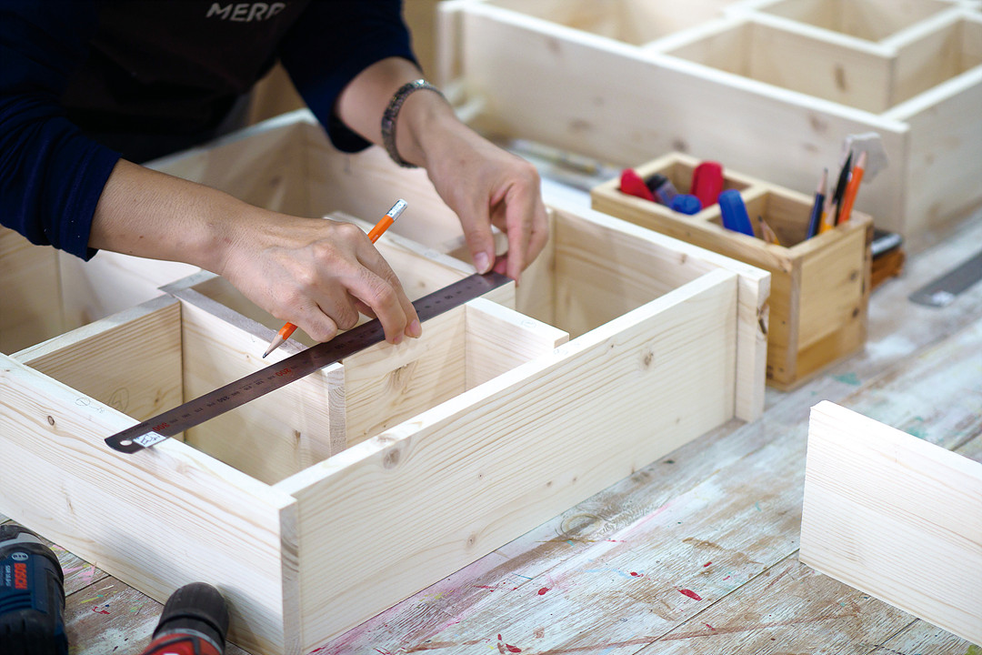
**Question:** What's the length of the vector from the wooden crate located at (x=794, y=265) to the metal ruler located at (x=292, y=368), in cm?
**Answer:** 37.0 centimeters

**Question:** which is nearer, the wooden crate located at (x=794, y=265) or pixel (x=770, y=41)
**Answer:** The wooden crate located at (x=794, y=265)

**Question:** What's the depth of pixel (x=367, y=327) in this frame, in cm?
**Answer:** 116.9 centimeters

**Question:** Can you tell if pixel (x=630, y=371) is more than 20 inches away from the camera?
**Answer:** Yes

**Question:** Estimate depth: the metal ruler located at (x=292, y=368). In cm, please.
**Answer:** 111.7 centimeters

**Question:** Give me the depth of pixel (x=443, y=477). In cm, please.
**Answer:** 107.2 centimeters

